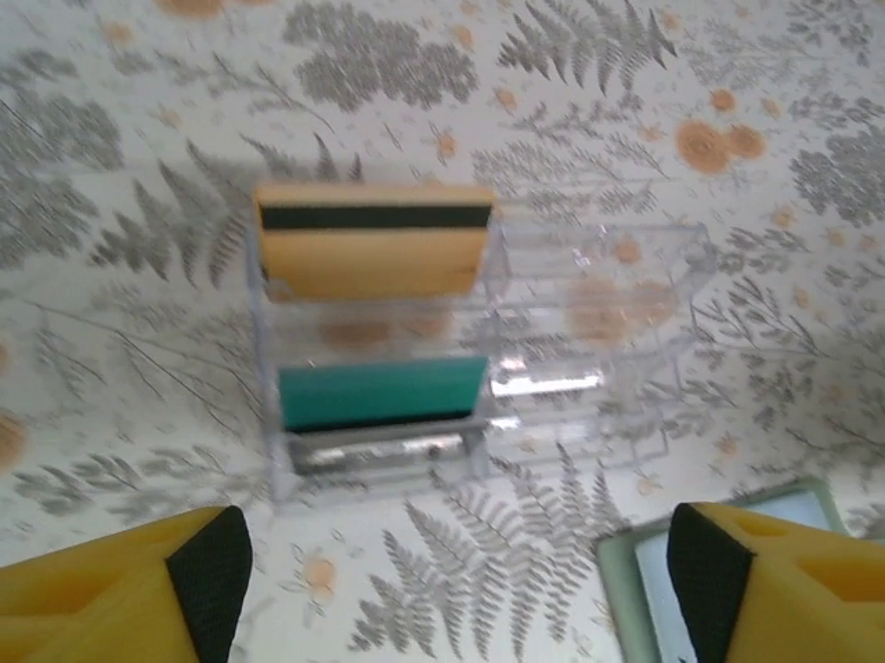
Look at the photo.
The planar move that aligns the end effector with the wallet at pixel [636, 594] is 10 cm to the right and 17 cm down.
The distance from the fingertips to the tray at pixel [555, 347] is 23 cm.
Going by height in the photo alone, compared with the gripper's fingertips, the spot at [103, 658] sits lower.
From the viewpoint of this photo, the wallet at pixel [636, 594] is 28 cm away.
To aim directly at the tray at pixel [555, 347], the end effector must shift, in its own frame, down.
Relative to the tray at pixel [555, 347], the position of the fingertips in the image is lower.
